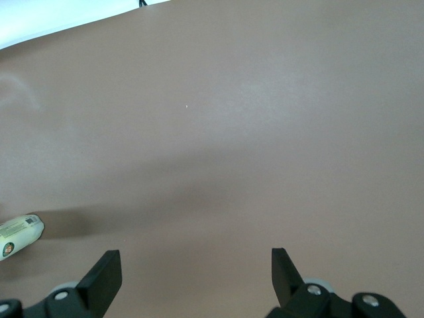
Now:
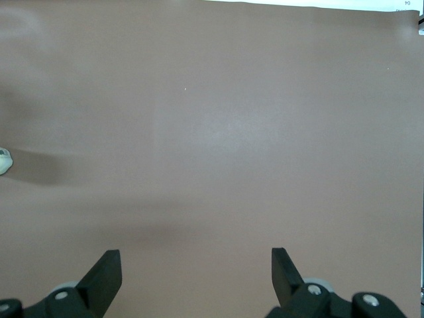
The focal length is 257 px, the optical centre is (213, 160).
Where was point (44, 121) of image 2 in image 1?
[59, 178]
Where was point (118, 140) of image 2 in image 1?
[134, 178]
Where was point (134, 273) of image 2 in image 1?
[186, 302]
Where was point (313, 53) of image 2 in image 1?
[324, 20]
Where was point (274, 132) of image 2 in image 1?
[297, 128]
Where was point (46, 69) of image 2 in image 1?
[44, 127]
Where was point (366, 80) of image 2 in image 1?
[398, 33]
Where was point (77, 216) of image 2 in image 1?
hidden
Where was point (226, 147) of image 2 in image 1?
[247, 157]
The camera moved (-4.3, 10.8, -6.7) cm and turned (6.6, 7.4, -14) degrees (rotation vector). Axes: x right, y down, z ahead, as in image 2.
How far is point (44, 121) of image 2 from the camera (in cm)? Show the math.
Match in image 1: (59, 178)
Lens distortion: small
Without the rotation = (59, 178) rotated by (-6.6, -7.4, 14) degrees = (5, 165)
Disparity in y = 165 - 121 = 44 px
Pixels from centre = 165 - 160 = 5 px
Depth = (focal length · move down - pixels from centre · move ahead) / disparity = (257 · 10.8 - 5 · (-6.7)) / 44 = (2775.6 - (-33.5)) / 44 = 2809.1 / 44 = 63.8 cm
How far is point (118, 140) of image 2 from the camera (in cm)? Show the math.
Match in image 1: (134, 178)
Lens distortion: small
Without the rotation = (134, 178) rotated by (-6.6, -7.4, 14) degrees = (89, 184)
Disparity in y = 184 - 140 = 44 px
Pixels from centre = 184 - 160 = 24 px
Depth = (focal length · move down - pixels from centre · move ahead) / disparity = (257 · 10.8 - 24 · (-6.7)) / 44 = (2775.6 - (-160.8)) / 44 = 2936.4 / 44 = 66.7 cm
